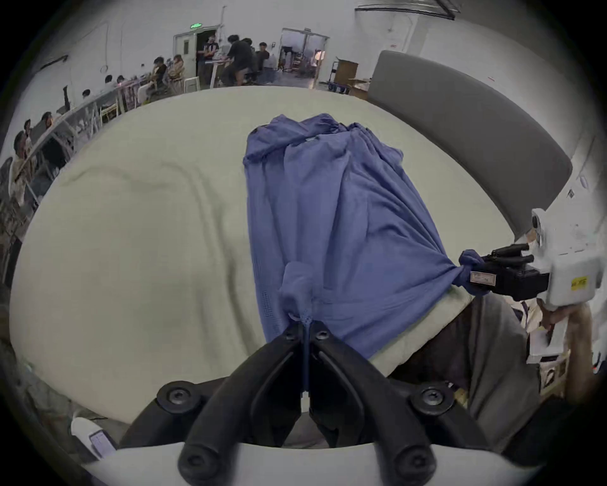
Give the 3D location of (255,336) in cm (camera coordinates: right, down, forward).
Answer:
(-4.5, 8.7, 15.1)

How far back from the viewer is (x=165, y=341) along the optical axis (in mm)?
125

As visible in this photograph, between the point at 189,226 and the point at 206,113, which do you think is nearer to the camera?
the point at 189,226

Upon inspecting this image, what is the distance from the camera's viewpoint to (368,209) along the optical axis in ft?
0.835

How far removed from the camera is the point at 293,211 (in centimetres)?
23.7

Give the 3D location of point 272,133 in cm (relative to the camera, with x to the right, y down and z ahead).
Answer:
(-6.0, -21.3, 30.6)

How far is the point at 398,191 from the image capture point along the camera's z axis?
0.282m

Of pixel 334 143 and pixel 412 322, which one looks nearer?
pixel 412 322

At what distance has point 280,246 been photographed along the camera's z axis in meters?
0.209

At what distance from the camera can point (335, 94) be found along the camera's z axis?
100.6 cm

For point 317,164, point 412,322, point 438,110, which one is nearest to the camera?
point 412,322

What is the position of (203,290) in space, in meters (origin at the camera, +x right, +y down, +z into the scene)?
(-0.102, 0.048, 0.160)

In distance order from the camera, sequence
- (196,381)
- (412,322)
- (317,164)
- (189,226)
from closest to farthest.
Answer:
(196,381), (412,322), (189,226), (317,164)

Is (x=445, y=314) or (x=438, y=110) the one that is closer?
(x=445, y=314)

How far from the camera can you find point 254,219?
21.8 centimetres

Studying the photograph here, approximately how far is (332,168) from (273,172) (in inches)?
4.07

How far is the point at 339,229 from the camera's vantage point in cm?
23.2

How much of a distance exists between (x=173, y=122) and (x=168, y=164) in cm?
31.4

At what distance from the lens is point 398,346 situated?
0.513 ft

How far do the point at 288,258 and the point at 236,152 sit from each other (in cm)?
24.7

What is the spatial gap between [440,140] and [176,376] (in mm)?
1287

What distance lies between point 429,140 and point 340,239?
108.0 cm

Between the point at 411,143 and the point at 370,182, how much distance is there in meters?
0.549
